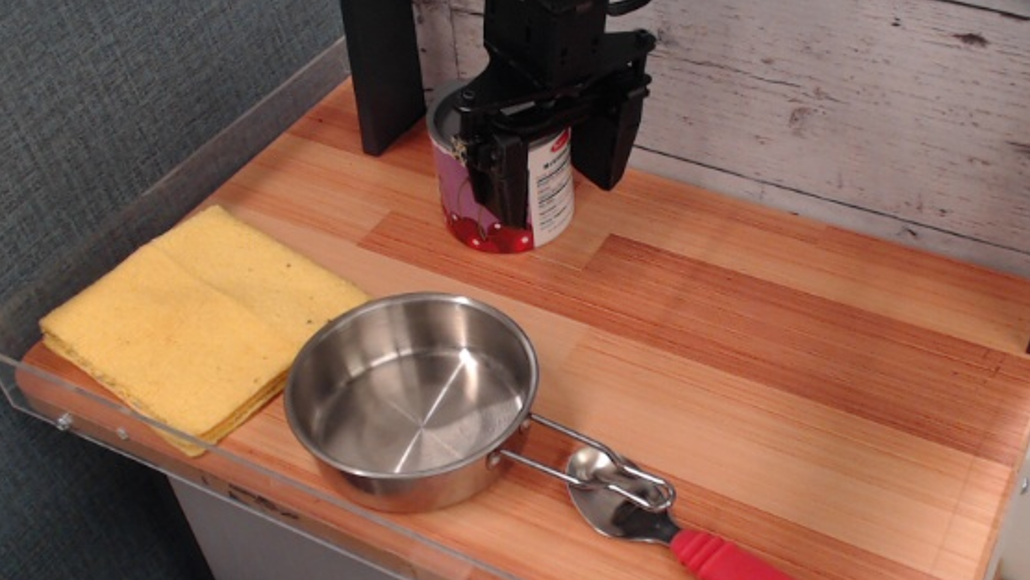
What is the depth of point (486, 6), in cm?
45.6
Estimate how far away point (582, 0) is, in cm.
41.7
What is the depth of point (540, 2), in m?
0.427
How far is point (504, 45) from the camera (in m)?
0.456
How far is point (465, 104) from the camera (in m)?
0.432
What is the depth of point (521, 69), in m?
0.454
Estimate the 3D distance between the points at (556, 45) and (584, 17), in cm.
1.5
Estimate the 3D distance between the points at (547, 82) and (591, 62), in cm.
2.2
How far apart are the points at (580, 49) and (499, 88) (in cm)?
3.6
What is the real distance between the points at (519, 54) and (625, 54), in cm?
4.8
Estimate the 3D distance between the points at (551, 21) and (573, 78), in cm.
3.1
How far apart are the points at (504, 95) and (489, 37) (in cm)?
3.8
